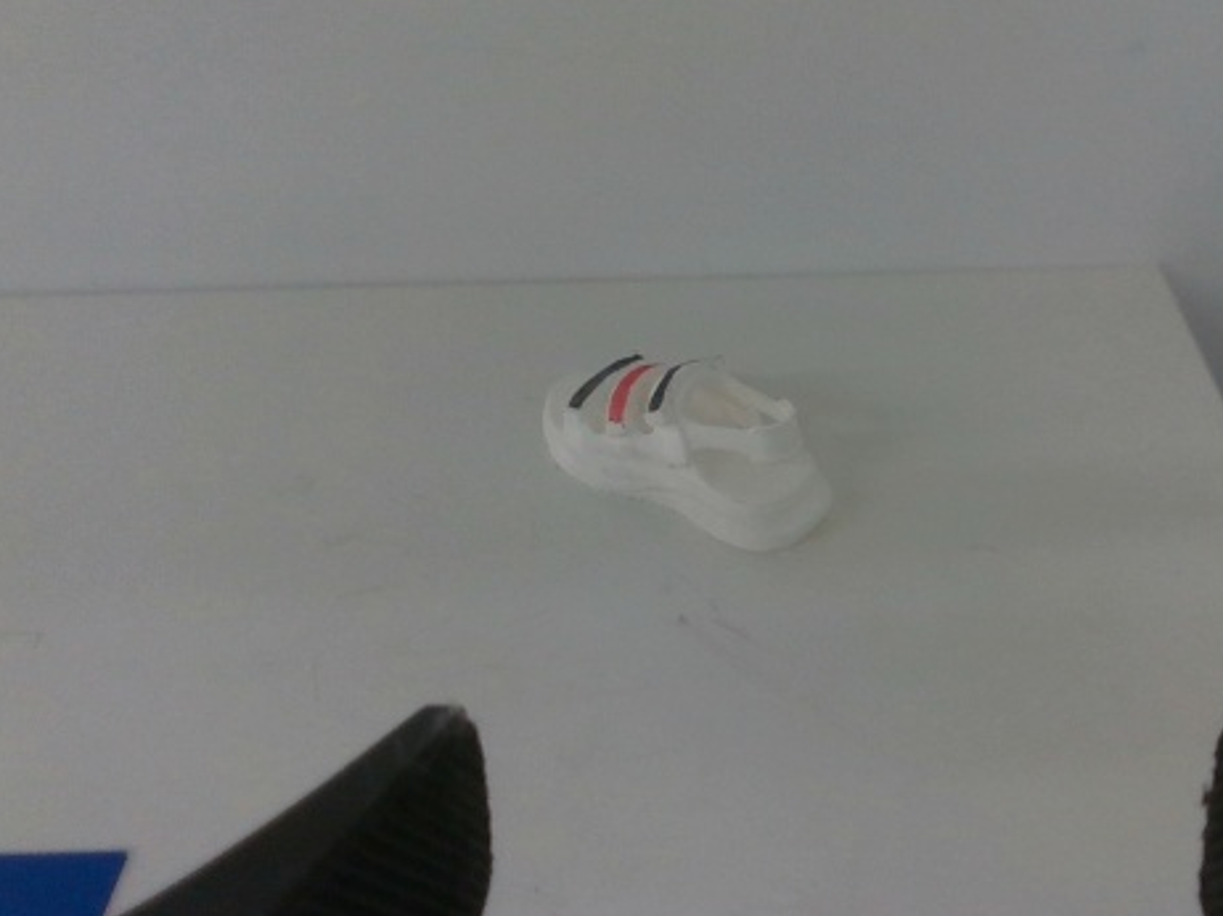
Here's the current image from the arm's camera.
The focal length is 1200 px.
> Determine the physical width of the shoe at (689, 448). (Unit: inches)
2.4 in
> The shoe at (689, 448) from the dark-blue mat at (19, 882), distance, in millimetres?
251 mm
